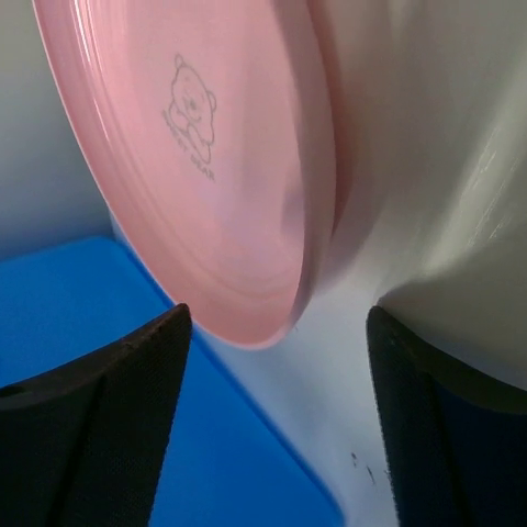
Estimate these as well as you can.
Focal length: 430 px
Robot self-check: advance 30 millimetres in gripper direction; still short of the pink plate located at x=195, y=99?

yes

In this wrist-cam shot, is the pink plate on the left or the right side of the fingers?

left

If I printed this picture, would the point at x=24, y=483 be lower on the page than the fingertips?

yes

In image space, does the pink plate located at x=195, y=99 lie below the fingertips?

no

